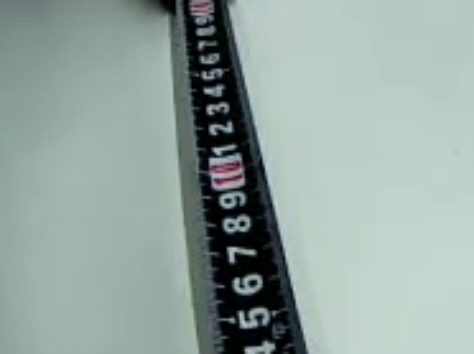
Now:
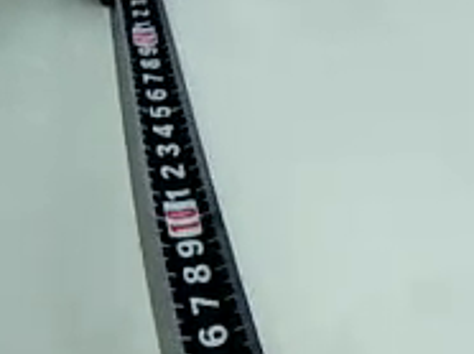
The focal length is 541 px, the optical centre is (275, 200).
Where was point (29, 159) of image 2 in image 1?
[79, 165]
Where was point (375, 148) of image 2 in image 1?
[442, 172]
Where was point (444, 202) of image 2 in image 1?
out of view
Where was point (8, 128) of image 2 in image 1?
[60, 133]
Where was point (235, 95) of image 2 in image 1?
[297, 109]
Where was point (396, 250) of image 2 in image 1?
[458, 283]
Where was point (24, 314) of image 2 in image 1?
[62, 327]
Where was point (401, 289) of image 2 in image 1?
[461, 324]
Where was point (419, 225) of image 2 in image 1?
out of view
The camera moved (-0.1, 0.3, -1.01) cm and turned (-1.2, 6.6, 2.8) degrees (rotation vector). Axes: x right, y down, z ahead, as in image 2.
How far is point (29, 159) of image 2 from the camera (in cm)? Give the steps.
Same point in image 1: (79, 165)
Lens distortion: too large to triangulate
Depth by eye ~ 19.5 cm
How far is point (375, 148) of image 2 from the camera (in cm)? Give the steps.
Same point in image 1: (442, 172)
Lens distortion: too large to triangulate
Depth by eye ~ 19.8 cm
